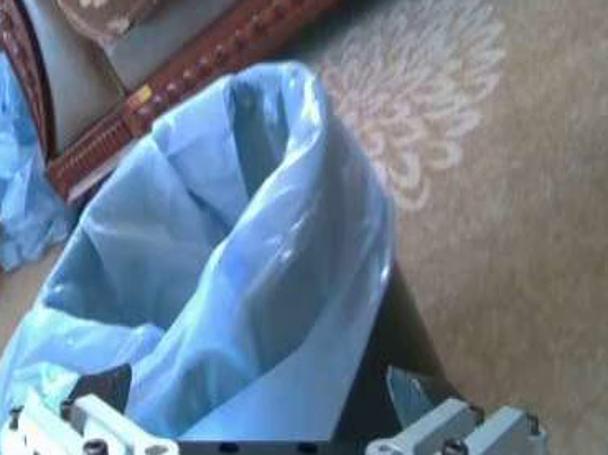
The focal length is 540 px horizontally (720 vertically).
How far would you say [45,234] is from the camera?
4.237 ft

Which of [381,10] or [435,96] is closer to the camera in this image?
[435,96]

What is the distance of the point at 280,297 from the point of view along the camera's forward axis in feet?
0.870

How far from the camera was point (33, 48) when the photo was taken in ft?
3.182

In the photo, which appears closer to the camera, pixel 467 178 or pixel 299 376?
pixel 299 376

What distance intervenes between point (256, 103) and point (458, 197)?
30.3 centimetres

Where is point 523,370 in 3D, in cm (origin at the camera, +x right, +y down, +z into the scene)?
(17.5, 8.6, 46.8)

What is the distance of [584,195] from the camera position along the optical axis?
1.729 feet

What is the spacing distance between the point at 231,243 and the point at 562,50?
1.735 ft

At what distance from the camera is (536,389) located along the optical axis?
1.485ft

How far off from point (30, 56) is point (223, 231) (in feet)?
2.542

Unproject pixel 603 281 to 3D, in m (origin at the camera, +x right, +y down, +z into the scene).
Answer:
(0.239, 0.032, 0.472)

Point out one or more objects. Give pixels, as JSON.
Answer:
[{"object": "bag", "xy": [223, 246]}]

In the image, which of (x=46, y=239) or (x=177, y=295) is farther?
(x=46, y=239)

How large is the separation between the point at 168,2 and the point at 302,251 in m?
0.748

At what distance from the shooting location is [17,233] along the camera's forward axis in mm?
1326

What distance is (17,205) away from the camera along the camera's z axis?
122.7 cm

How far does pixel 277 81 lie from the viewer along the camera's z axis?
1.203 ft
